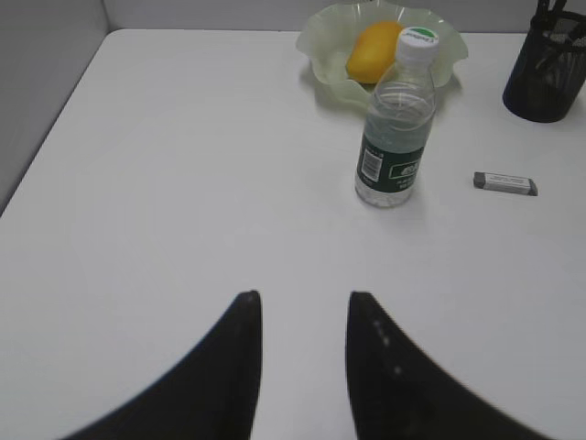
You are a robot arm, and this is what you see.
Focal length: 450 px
Prompt: If a gradient fades the image to black at its top edge, which of the bottle seen at [401, 109] or the eraser would be dimmed more?
A: the bottle
B: the eraser
Response: A

Prompt: Without any mirroring error, which side of the gripper does the eraser show up on in the camera image, right or left?
A: left
B: right
Response: B

